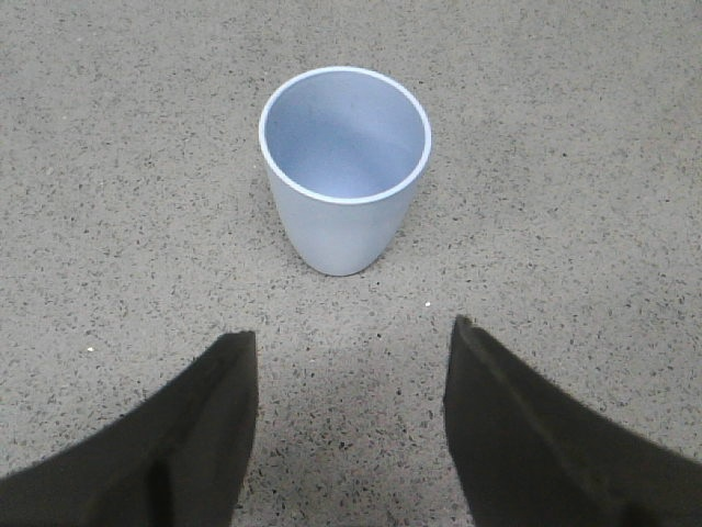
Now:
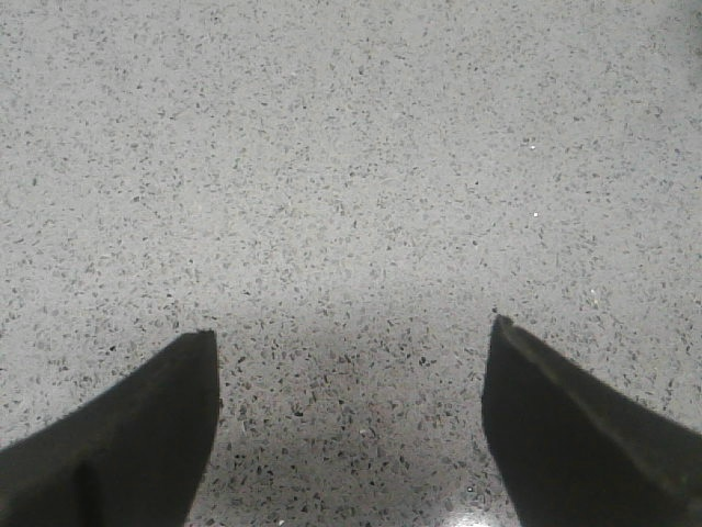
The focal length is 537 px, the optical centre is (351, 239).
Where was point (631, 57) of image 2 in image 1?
[496, 162]
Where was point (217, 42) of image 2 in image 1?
[152, 184]
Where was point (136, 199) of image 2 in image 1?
[88, 332]
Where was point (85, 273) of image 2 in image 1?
[47, 405]
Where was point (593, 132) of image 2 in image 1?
[470, 229]
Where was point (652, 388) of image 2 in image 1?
hidden
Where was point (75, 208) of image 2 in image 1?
[35, 347]
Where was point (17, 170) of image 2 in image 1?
out of view
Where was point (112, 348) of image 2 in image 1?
hidden
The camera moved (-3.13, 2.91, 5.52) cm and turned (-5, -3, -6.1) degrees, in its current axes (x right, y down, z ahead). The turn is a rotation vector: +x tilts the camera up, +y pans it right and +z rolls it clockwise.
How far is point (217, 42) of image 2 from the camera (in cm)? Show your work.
Same point in image 1: (152, 184)
Lens distortion: small
Corrected for the turn = (152, 184) rotated by (5, 3, 6.1) degrees = (190, 118)
Shift in y = 118 - 42 = 76 px
Pixels from centre = 118 - 239 = -121 px
Depth = (focal length * move down - pixels from centre * move ahead) / shift = (537 * 2.91 - (-121) * 5.52) / 76 = (1562.67 - (-667.92)) / 76 = 2230.59 / 76 = 29.3 cm
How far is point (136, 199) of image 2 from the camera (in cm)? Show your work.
Same point in image 1: (88, 332)
Lens distortion: small
Corrected for the turn = (88, 332) rotated by (5, 3, 6.1) degrees = (119, 257)
Shift in y = 257 - 199 = 58 px
Pixels from centre = 257 - 239 = 18 px
Depth = (focal length * move down - pixels from centre * move ahead) / shift = (537 * 2.91 - 18 * 5.52) / 58 = (1562.67 - 99.36) / 58 = 1463.31 / 58 = 25.2 cm
